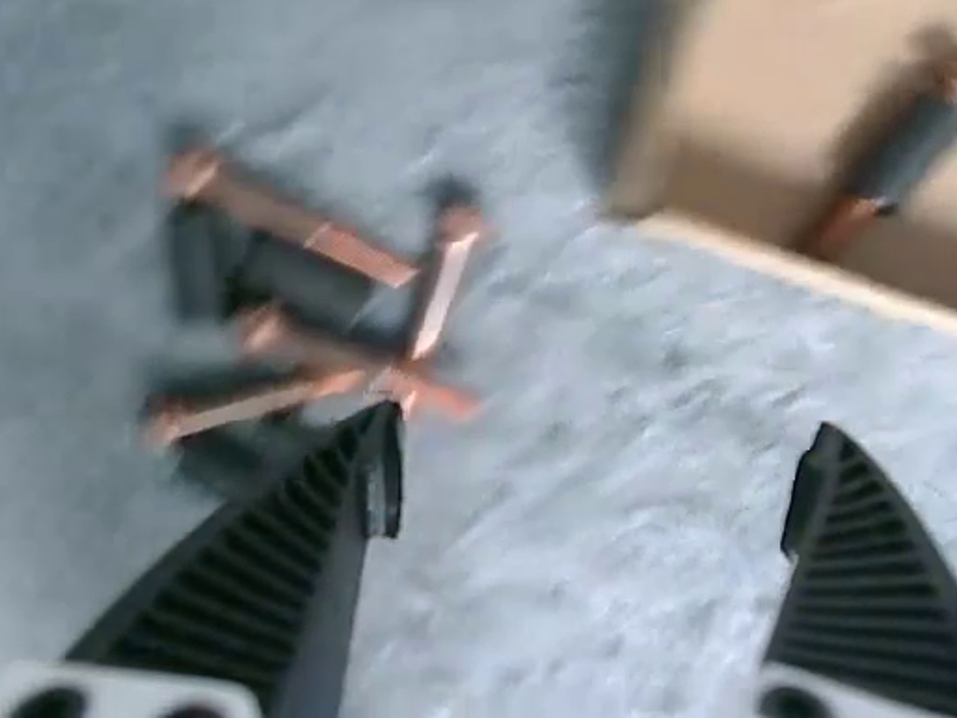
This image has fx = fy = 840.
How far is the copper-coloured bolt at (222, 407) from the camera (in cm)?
25.1
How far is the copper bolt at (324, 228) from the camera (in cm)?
23.5
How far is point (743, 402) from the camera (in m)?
0.259
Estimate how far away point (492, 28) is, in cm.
24.3
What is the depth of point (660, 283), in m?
0.254
